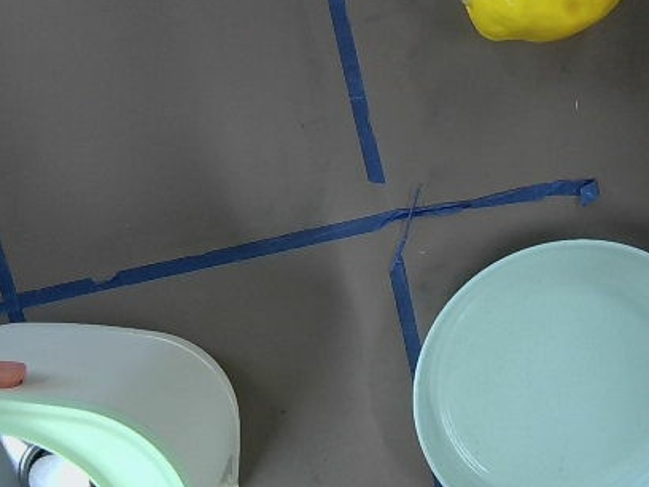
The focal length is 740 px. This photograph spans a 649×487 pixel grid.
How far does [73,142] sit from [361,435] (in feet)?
0.85

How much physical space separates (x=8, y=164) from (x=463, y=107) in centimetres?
28.2

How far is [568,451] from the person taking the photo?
46.9cm

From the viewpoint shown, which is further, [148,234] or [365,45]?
[148,234]

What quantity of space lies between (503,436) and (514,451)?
0.01 meters

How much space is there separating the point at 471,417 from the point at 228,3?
0.973ft

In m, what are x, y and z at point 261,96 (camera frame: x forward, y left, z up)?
(0.451, 0.038, 0.089)

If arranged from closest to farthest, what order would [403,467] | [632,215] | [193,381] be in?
[193,381], [632,215], [403,467]

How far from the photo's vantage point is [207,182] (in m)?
0.46

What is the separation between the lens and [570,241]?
0.43 meters

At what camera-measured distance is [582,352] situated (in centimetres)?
45.6

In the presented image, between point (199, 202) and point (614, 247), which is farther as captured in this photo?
point (199, 202)

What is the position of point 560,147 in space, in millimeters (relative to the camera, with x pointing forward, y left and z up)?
(442, -145, 59)

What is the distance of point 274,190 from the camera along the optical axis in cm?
46.1

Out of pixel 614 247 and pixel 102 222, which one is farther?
pixel 102 222

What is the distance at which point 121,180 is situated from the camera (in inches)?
18.43

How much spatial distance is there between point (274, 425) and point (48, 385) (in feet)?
0.58

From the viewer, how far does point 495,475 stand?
0.47 metres

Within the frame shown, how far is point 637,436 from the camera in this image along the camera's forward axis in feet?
1.52

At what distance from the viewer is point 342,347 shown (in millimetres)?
477

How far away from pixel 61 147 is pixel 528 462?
35.8cm

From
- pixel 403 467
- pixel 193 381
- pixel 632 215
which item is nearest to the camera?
pixel 193 381

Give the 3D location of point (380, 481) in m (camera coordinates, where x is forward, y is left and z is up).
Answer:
(0.491, -0.038, -0.160)
